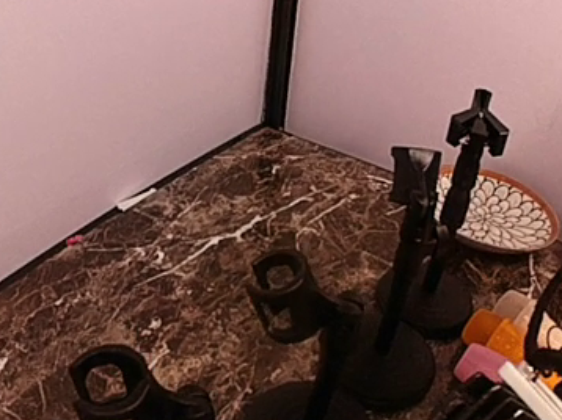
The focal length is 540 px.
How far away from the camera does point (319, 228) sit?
2.206 feet

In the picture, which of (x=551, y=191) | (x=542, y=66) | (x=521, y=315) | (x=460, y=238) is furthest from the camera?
(x=551, y=191)

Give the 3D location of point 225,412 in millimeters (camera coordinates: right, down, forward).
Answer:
(-48, 172, 434)

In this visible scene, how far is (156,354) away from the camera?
1.580 ft

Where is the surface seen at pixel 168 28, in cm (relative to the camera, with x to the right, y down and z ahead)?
(-14.7, -24.1, 67.7)

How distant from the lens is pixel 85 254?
0.59 m

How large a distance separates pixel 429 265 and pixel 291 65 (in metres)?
0.52

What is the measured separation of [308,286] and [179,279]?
0.969ft

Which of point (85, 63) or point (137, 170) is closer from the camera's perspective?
point (85, 63)

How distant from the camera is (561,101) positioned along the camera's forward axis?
27.13 inches

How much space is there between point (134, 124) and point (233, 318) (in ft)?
1.01

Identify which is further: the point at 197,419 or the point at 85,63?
the point at 85,63

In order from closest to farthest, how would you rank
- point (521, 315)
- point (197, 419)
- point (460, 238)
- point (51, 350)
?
point (197, 419), point (51, 350), point (521, 315), point (460, 238)

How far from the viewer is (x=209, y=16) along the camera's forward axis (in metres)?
0.73

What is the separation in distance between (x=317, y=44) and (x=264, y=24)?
96 mm

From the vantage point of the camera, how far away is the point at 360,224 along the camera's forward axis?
0.69m

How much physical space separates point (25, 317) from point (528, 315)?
0.52 meters

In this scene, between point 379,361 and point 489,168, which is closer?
point 379,361

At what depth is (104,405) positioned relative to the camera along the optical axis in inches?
8.26

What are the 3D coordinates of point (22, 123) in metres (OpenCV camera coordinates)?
(-0.276, -0.099, 0.532)

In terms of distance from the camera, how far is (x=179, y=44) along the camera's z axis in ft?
2.32

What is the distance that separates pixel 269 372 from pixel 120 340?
0.483 feet

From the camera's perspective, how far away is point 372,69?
0.84 metres
